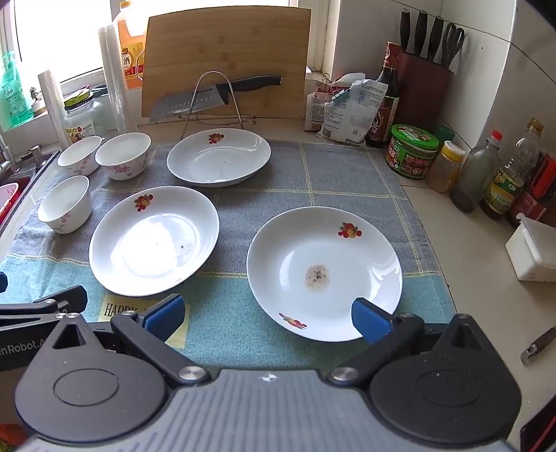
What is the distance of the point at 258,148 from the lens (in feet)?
1.48

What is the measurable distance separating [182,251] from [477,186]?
0.51 metres

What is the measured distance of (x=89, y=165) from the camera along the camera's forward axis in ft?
1.34

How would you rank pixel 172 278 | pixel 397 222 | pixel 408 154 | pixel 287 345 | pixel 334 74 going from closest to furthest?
pixel 287 345, pixel 172 278, pixel 397 222, pixel 408 154, pixel 334 74

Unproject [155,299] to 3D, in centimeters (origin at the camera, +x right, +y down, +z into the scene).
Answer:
(-13.4, 7.6, 27.6)

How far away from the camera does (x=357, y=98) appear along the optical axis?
45.1cm

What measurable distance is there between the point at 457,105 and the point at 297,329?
1.794 feet

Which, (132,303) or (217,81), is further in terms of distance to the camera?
(217,81)

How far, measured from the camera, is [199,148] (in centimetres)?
46.5

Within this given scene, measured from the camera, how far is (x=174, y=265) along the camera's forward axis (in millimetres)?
302

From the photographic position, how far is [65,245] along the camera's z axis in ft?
1.02

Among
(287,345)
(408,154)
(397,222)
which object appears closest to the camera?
(287,345)

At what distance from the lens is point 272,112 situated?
479mm

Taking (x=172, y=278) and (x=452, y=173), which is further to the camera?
(x=452, y=173)

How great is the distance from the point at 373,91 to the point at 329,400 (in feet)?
1.75

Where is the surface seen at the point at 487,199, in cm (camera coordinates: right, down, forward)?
(45.5, -7.5, 39.4)

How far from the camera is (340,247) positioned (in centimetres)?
32.9

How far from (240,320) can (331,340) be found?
0.10m

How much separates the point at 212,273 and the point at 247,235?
0.236 feet

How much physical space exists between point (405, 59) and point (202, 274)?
1.821 ft

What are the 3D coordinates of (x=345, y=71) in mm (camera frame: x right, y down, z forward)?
(177, -383, 497)

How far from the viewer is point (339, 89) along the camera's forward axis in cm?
49.6

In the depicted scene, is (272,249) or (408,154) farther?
(408,154)
